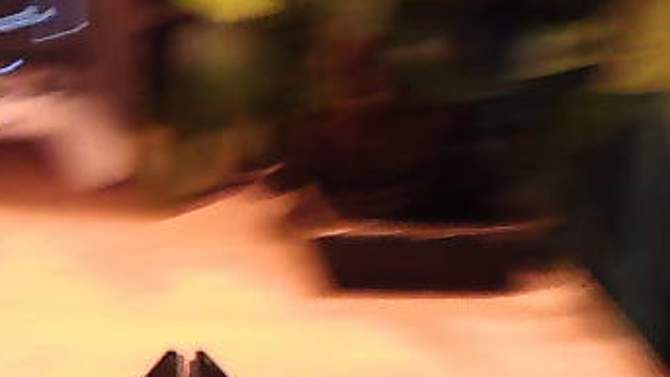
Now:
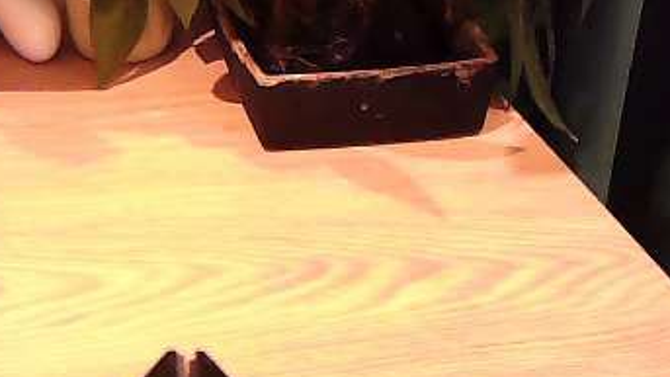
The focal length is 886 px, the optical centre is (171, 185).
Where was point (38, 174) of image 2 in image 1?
[102, 303]
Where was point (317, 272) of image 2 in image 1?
out of view
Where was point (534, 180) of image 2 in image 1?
[580, 347]
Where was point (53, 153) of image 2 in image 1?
[117, 282]
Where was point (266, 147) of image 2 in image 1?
[319, 291]
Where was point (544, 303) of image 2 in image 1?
out of view
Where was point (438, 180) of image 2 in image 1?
[486, 339]
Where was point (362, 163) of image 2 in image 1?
[412, 315]
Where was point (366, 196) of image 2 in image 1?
[415, 350]
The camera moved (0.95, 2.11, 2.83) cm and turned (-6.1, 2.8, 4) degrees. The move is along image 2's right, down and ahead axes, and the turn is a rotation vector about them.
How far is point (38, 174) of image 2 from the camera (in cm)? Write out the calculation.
Same point in image 1: (102, 303)
Lens distortion: small
Corrected for the turn = (102, 303) rotated by (6.1, -2.8, -4) degrees = (64, 214)
Parallax in y = 214 - 174 = 40 px
Pixels from centre = 214 - 185 = 29 px
Depth = (focal length * move down - pixels from centre * move ahead) / parallax = (886 * 2.11 - 29 * 2.83) / 40 = (1869.46 - 82.07) / 40 = 1787.39 / 40 = 44.7 cm
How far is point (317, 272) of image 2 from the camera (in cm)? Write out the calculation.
Same point in image 1: out of view, so can't triangulate
Depth by eye: about 36.7 cm
